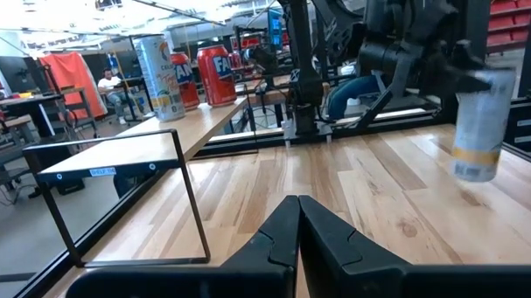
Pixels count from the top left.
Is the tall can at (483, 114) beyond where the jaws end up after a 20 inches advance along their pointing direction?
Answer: no
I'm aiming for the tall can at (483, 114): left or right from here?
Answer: right
